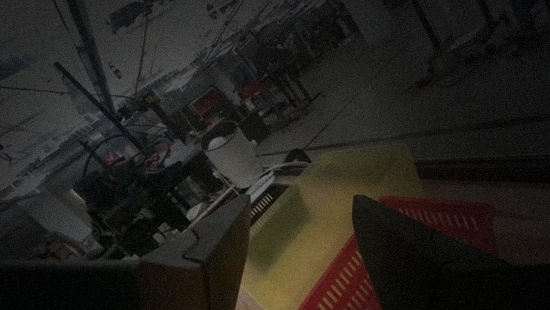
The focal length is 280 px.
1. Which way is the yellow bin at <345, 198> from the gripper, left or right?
right
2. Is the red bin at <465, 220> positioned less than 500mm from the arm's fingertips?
yes
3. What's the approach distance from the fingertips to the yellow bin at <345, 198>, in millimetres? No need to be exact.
315
